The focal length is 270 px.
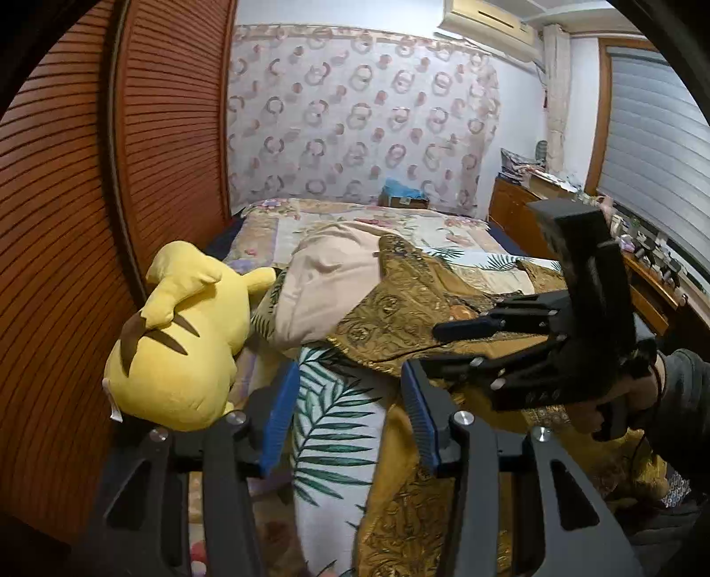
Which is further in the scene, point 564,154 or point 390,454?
point 564,154

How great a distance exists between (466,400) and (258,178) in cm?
218.3

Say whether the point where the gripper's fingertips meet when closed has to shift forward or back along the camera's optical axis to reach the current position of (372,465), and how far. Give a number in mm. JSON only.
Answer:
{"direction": "forward", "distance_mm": 47}

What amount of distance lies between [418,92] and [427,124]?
28.7cm

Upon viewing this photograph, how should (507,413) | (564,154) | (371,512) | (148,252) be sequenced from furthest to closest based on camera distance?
(564,154) > (148,252) > (507,413) > (371,512)

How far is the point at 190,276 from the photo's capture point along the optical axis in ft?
1.416

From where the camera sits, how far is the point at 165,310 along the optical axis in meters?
0.374

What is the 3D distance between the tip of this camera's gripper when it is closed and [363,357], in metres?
0.112

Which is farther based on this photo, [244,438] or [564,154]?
[564,154]

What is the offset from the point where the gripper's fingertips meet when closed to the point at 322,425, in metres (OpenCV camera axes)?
(-0.024, 0.072, 0.072)

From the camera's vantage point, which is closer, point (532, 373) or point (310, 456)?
point (532, 373)

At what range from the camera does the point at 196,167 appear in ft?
2.624

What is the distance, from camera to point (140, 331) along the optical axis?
1.087ft

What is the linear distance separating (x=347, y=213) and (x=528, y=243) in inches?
56.33

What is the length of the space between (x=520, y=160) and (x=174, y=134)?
8.084 ft

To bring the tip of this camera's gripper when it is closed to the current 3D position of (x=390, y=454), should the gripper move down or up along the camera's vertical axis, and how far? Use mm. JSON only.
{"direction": "down", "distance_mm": 86}

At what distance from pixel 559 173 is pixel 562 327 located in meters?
2.422

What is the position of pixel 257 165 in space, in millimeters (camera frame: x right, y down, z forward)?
(-745, -1014, 1897)

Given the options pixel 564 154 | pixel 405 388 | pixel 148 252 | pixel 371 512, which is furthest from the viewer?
pixel 564 154

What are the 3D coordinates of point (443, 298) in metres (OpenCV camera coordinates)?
(0.104, 0.004, 0.300)

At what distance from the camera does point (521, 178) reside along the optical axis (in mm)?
1775

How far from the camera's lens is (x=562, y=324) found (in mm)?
149

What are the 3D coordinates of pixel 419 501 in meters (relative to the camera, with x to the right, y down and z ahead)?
(0.048, 0.149, 0.150)

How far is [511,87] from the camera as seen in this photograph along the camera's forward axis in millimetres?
1576

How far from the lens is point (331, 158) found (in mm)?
1934

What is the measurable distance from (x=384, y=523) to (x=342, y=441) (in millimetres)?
76

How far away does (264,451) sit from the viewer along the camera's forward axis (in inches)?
2.65
